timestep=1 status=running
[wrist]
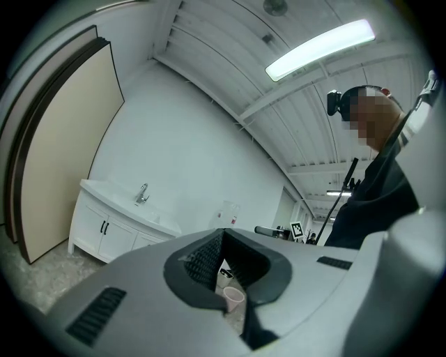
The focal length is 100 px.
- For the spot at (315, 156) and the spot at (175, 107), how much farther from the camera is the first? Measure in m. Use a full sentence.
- Measured from the camera, the spot at (315, 156) sits behind the spot at (175, 107) by 0.5 metres.
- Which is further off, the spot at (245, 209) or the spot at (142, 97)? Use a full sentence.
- Looking at the spot at (245, 209) and the spot at (142, 97), the one further back is the spot at (245, 209).
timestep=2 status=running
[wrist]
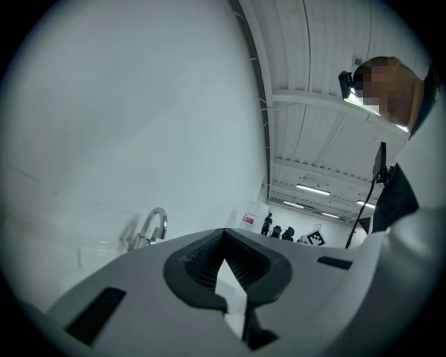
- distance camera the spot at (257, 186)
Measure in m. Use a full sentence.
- The camera is separated from the spot at (257, 186) by 2.5 metres.
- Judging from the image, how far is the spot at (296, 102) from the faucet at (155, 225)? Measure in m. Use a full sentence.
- Between the spot at (296, 102) and the faucet at (155, 225), the distance is 2.0 metres.
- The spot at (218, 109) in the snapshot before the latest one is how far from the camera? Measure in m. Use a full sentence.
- From where the picture was taken, the spot at (218, 109) in the snapshot before the latest one is about 1.8 metres away.
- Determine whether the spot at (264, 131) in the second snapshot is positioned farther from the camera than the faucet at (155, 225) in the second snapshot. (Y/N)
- Y
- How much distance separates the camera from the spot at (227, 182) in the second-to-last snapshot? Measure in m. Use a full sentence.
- The z-distance from the camera to the spot at (227, 182) in the second-to-last snapshot is 1.8 metres.
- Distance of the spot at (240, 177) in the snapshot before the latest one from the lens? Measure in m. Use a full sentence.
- The spot at (240, 177) in the snapshot before the latest one has a depth from the camera of 2.0 metres.
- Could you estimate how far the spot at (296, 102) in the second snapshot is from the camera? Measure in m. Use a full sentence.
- The depth of the spot at (296, 102) in the second snapshot is 1.1 metres.
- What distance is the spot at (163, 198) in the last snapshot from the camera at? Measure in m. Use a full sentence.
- From where the picture was taken, the spot at (163, 198) in the last snapshot is about 0.5 metres away.
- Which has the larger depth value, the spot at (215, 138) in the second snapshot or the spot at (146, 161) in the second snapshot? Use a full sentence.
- Out of the spot at (215, 138) in the second snapshot and the spot at (146, 161) in the second snapshot, the one further from the camera is the spot at (215, 138) in the second snapshot.
